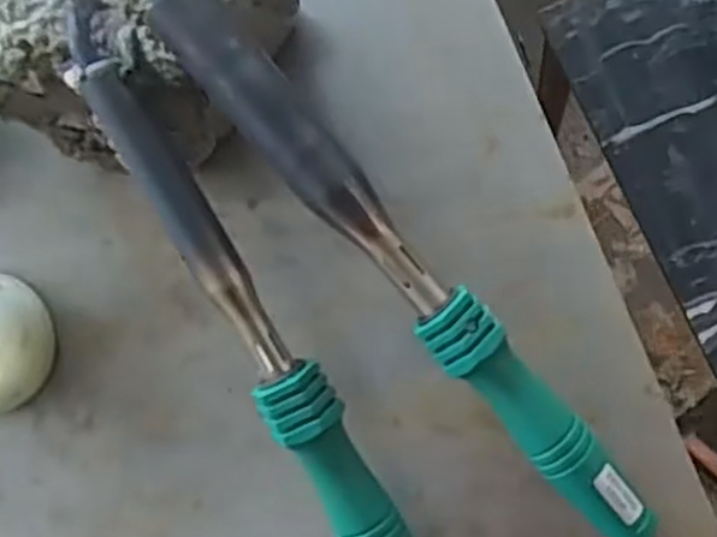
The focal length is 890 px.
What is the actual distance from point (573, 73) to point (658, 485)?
0.905 feet

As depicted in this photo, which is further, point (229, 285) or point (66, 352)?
point (66, 352)

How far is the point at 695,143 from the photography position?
52.0 centimetres

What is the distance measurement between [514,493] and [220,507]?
12.8 centimetres

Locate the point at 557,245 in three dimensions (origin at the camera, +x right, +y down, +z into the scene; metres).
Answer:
(0.084, -0.010, 0.368)

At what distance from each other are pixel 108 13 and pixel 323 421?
0.537 ft

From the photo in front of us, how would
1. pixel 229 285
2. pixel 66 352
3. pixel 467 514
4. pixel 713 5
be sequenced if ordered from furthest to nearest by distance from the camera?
pixel 713 5
pixel 66 352
pixel 467 514
pixel 229 285

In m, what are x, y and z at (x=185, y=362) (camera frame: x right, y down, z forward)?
(-0.073, 0.041, 0.391)

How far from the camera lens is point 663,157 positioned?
523mm

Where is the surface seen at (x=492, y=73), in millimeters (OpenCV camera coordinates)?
(57, -81, 374)

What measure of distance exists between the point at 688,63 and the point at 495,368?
29.5cm

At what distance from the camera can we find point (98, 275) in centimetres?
39.3

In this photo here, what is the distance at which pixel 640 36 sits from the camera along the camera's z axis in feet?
1.73

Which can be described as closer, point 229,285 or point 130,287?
point 229,285

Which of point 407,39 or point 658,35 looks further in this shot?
point 658,35

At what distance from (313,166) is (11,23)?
0.12 m

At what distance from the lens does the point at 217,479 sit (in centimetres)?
39.3

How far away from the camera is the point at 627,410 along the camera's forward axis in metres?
0.36

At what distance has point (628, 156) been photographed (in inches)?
20.77

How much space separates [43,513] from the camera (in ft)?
1.31

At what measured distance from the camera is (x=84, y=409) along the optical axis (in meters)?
0.40

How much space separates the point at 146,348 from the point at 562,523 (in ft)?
0.63

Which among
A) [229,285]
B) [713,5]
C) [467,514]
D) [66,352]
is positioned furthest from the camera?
[713,5]
